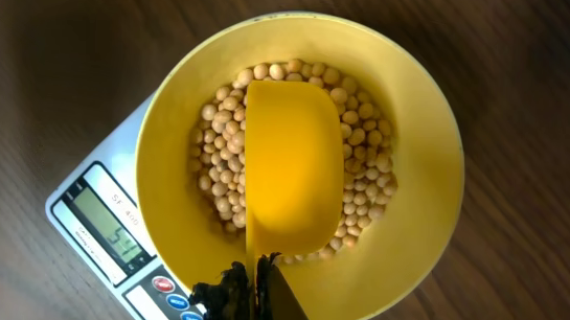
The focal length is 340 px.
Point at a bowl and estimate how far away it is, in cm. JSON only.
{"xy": [348, 286], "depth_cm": 14.3}
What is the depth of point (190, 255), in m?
0.147
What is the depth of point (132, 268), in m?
0.214
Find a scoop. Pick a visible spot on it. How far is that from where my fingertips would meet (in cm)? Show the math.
Where the fingertips would meet: at (241, 297), depth ≈ 9.5 cm
Scoop: at (293, 132), depth ≈ 10.5 cm
Ahead = object depth - fingertip depth = 10.5 - 9.5 = 1.0 cm
Right of the fingertips ≈ 1.6 cm
Down from the fingertips ≈ -4.7 cm
Straight-line distance = sqrt(ahead^2 + right^2 + down^2) = sqrt(1.0^2 + 1.6^2 + (-4.7)^2) = 5.1 cm
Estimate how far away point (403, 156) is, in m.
0.145
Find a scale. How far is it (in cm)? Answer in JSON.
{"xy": [93, 214], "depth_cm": 21.0}
